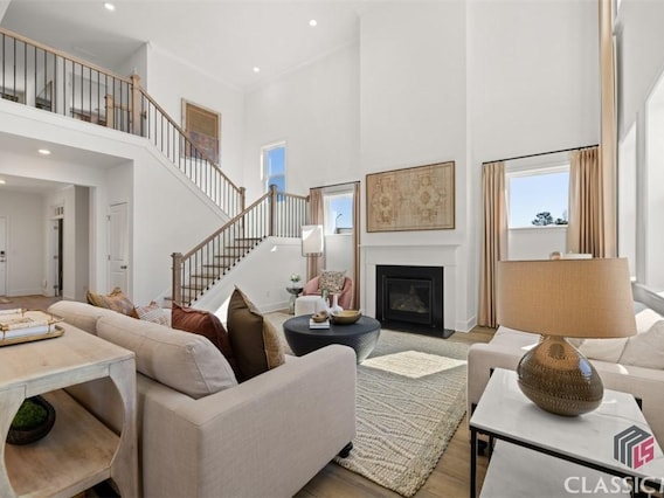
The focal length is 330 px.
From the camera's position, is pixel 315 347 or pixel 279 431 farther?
pixel 315 347

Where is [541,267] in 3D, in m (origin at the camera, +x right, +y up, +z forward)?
(0.78, -0.07, 1.21)

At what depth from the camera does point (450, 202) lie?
15.3ft

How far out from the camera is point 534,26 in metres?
4.52

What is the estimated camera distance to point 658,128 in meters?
2.64

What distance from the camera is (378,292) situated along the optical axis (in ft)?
17.5

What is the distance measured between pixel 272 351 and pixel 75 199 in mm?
7862

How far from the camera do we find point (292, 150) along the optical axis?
7.27 meters

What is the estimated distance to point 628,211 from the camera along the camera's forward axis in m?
3.52

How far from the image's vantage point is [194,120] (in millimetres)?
7334

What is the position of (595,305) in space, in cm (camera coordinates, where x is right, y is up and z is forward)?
(91, -20, 112)

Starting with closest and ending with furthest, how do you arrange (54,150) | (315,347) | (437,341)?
(315,347)
(437,341)
(54,150)

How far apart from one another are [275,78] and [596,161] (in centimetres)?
649

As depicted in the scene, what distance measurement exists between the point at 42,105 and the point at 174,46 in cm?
331

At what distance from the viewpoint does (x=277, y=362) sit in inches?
60.1

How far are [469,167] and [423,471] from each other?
13.3 feet

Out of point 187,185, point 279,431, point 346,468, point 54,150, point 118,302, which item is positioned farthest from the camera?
point 187,185

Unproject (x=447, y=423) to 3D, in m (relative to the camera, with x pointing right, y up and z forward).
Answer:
(0.77, -1.16, 2.16)

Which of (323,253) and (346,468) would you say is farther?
(323,253)

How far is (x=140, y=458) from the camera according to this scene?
129cm

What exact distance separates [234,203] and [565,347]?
280 inches

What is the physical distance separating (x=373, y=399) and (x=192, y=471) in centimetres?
172

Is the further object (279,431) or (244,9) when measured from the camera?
(244,9)
